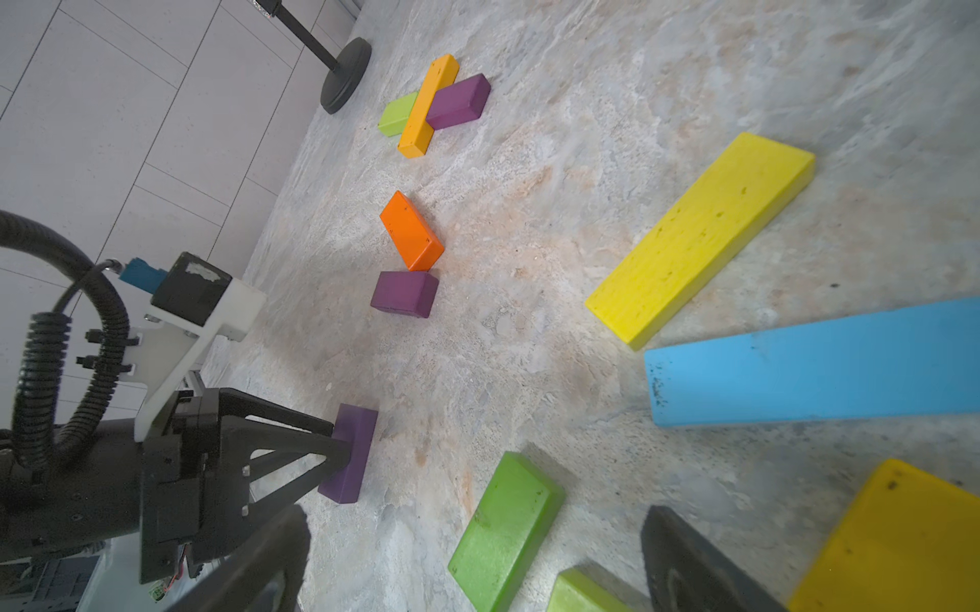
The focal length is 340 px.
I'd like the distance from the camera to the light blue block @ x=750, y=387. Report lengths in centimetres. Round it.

12 centimetres

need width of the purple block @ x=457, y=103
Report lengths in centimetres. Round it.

4 centimetres

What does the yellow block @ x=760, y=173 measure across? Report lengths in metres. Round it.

0.03 metres

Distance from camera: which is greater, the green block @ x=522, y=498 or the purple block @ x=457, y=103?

The purple block

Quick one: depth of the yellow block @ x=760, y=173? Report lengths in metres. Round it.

0.13 metres

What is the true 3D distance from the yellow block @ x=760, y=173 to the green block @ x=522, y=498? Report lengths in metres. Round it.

0.16 metres

